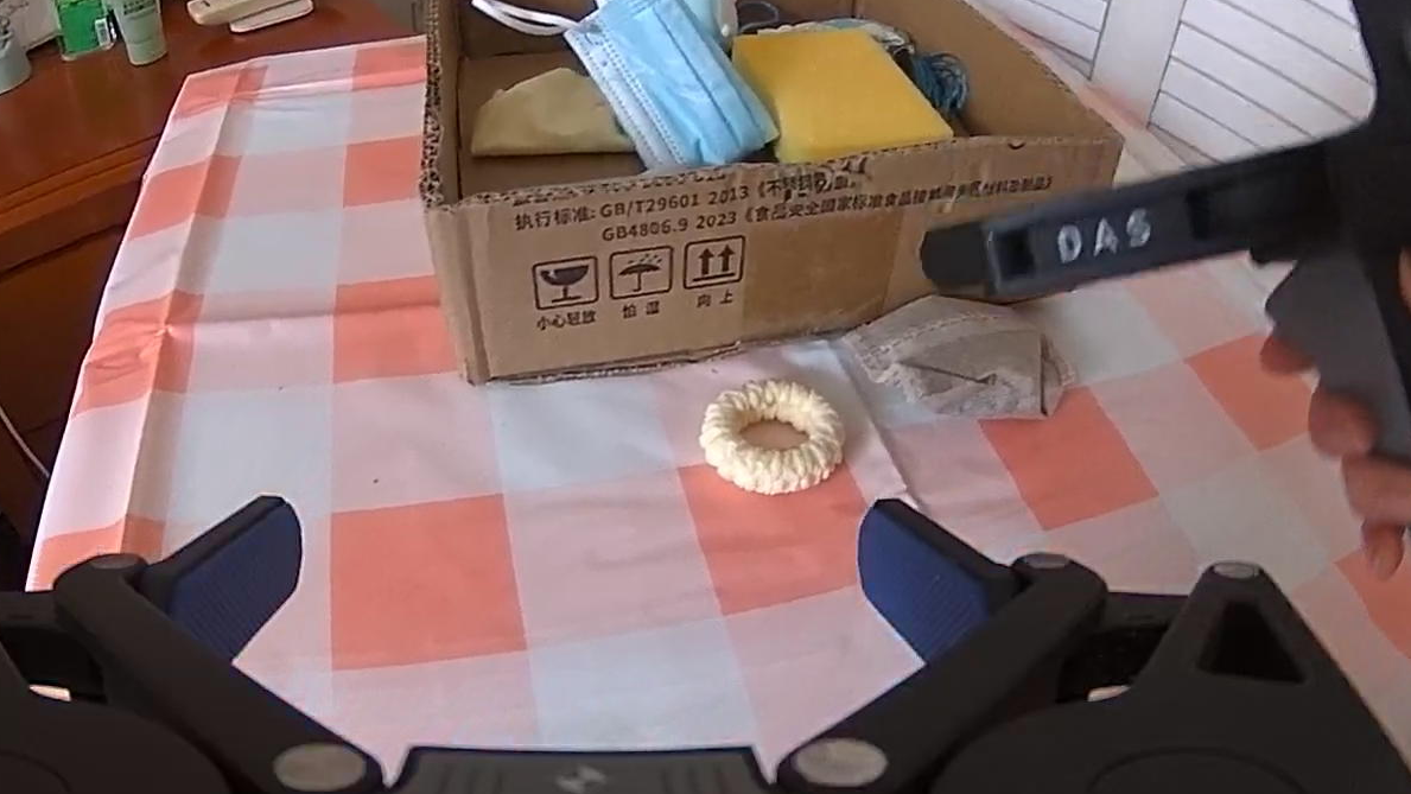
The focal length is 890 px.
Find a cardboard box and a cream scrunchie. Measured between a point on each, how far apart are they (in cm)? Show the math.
Cardboard box: pixel (573, 264), depth ≈ 26.9 cm
Cream scrunchie: pixel (751, 467), depth ≈ 25.9 cm
Difference across the image ≈ 8.1 cm
Depth difference = 26.9 - 25.9 = 1.0 cm
Straight-line distance = sqrt(difference across the image^2 + depth difference^2) = sqrt(8.1^2 + 1.0^2) = 8.2 cm
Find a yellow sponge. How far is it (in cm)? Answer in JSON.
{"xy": [837, 97], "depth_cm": 35.1}
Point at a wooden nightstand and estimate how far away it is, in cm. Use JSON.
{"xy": [12, 194], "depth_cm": 50.5}
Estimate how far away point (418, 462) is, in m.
0.276
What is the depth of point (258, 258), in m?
0.353
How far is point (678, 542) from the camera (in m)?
0.252
